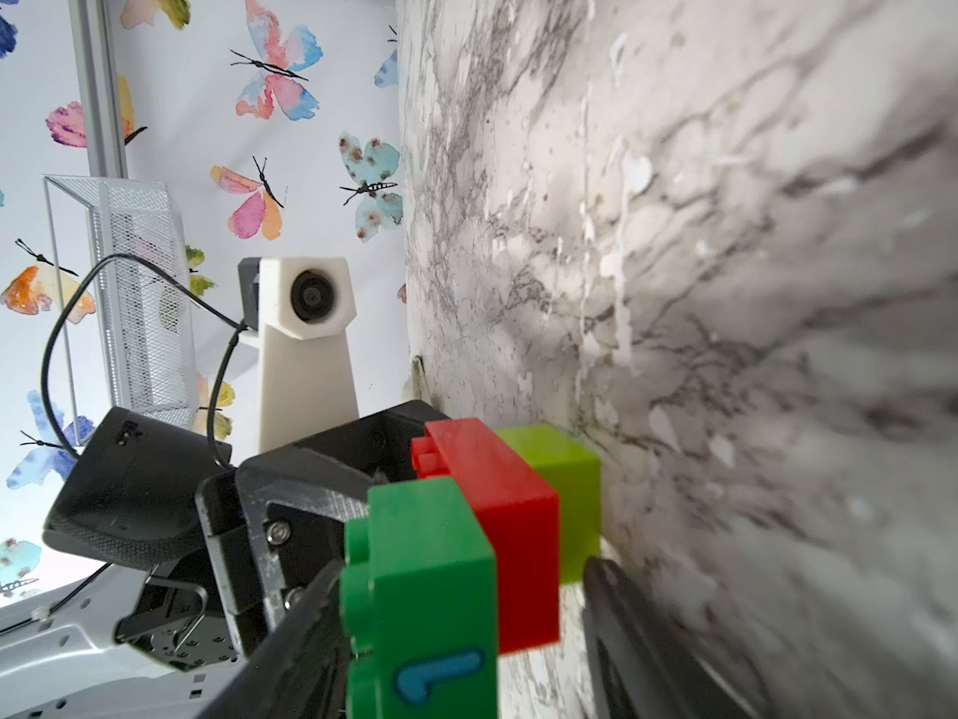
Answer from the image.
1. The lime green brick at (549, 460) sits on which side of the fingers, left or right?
right
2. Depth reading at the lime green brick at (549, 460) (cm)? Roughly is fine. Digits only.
10
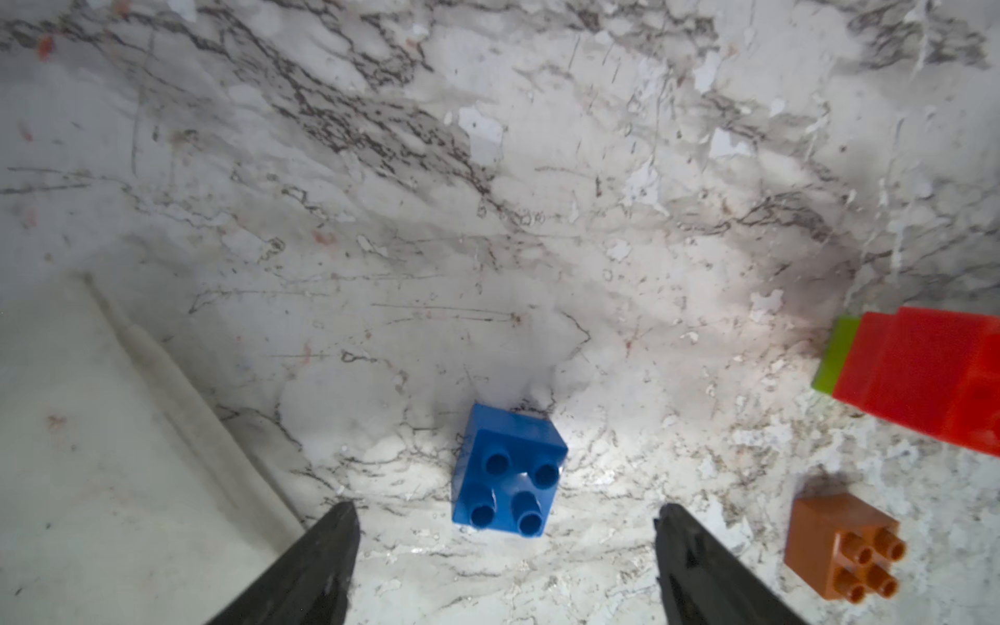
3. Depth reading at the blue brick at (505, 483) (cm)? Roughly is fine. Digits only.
11
